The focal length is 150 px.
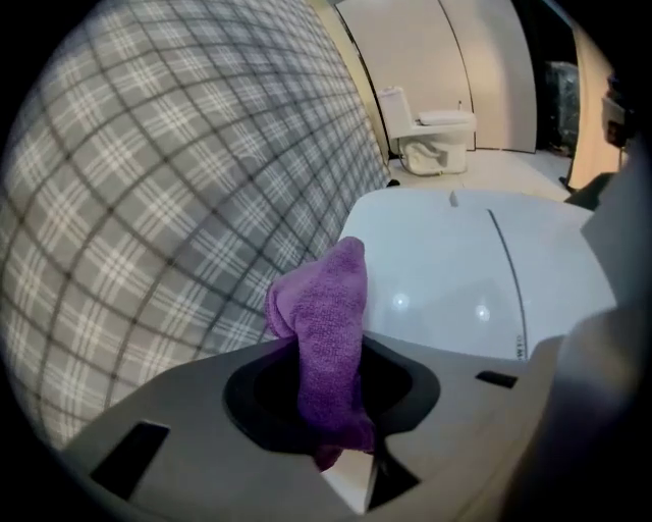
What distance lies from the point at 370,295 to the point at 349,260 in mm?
52

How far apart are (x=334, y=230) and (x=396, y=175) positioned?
111.0 cm

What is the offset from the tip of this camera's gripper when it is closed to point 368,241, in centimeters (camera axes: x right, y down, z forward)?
(3.9, -7.4, 6.2)

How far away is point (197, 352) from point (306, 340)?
17.4cm

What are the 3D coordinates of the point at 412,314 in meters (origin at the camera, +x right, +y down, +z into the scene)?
(0.068, 0.045, 0.109)

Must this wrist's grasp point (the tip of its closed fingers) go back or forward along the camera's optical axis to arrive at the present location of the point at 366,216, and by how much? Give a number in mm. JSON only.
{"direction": "forward", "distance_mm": 91}

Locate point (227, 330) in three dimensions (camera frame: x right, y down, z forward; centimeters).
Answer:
(-13.4, 9.7, 17.4)

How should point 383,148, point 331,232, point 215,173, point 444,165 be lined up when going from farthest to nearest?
point 383,148
point 444,165
point 331,232
point 215,173

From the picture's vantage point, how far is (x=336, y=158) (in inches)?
16.39

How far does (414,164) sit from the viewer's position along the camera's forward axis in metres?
1.037

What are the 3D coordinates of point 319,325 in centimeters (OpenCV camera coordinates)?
(-0.4, 3.6, 7.7)

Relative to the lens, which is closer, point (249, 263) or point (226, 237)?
point (226, 237)

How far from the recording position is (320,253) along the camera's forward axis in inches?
13.89

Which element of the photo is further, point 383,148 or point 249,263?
point 383,148

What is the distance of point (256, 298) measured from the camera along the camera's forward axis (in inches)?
8.34

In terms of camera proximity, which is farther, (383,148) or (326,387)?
(383,148)

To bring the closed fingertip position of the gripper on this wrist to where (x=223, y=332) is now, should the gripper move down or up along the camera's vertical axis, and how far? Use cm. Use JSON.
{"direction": "down", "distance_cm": 4.5}

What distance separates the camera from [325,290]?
8.5 cm

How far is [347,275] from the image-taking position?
94mm

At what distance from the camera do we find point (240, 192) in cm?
18.4

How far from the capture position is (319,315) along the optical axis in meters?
0.079

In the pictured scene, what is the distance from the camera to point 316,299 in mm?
83

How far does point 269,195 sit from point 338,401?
26.0cm

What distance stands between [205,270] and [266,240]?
99mm

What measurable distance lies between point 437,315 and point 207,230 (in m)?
0.245

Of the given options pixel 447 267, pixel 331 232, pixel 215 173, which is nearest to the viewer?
pixel 447 267

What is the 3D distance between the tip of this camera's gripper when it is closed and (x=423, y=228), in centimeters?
14.1
